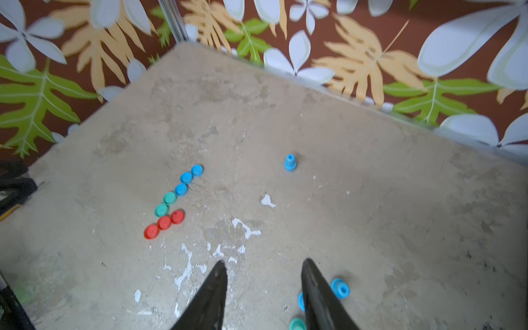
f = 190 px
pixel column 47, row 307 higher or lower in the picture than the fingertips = lower
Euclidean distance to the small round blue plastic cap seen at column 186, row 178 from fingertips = 364 millimetres
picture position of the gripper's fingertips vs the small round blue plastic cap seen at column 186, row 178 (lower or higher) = lower
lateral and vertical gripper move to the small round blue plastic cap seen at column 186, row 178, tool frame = left 175 millimetres and down 124 millimetres
